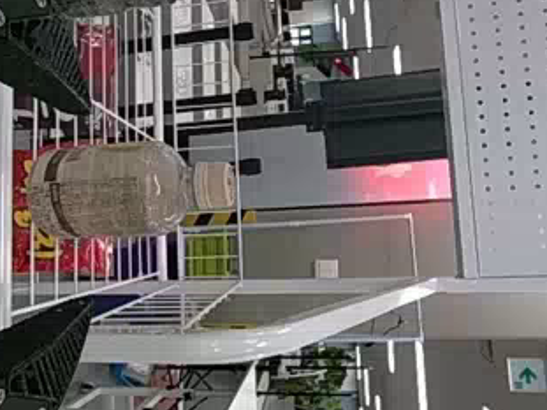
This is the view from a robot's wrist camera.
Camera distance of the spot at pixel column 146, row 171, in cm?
22.3 cm.
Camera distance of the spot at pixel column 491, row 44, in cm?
44.0 cm.
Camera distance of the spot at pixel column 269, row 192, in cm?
212.7 cm.
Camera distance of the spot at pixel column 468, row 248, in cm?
42.5 cm.
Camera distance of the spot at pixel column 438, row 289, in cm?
42.1 cm.
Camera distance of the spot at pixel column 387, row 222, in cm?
203.2 cm.
